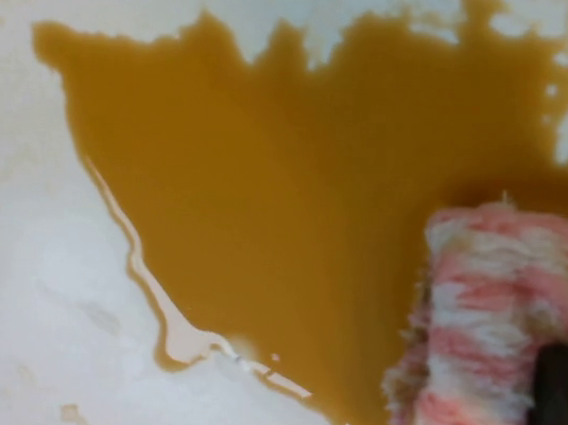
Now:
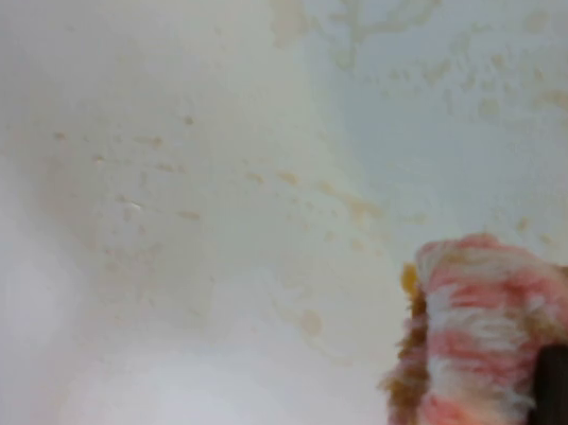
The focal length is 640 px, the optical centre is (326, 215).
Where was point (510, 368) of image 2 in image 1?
moved
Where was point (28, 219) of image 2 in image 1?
out of view
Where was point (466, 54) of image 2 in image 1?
out of view
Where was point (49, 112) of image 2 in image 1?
out of view
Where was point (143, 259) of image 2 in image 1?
out of view
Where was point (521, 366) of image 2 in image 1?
moved
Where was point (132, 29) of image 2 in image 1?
out of view
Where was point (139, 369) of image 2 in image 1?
out of view
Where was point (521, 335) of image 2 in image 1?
moved
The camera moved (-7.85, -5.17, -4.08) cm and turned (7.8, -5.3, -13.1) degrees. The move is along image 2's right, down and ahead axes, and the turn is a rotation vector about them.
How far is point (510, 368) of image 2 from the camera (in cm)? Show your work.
Match in image 1: it moved, so can't triangulate
Depth by eye: about 11.0 cm
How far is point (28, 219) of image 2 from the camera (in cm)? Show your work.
Match in image 1: out of view, so can't triangulate
Depth by eye: about 31.4 cm
